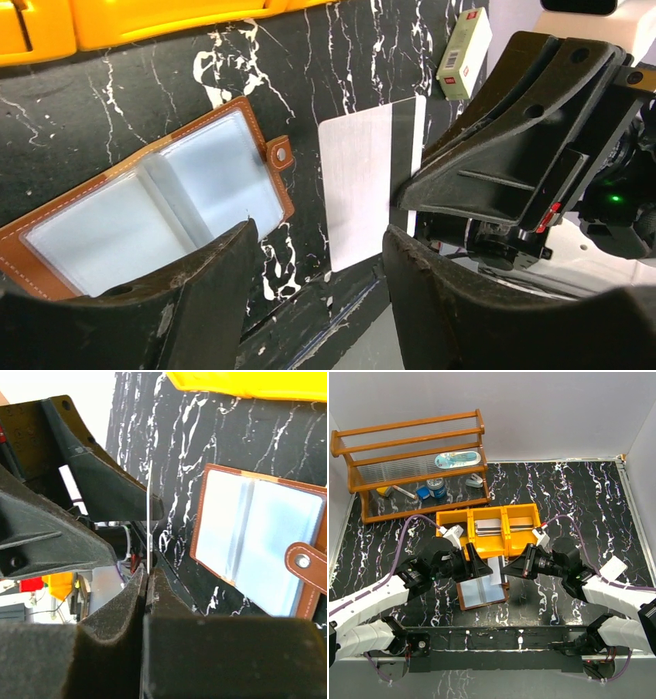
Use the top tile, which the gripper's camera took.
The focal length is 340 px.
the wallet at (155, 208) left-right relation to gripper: Left
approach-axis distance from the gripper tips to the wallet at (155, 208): 3.3 cm
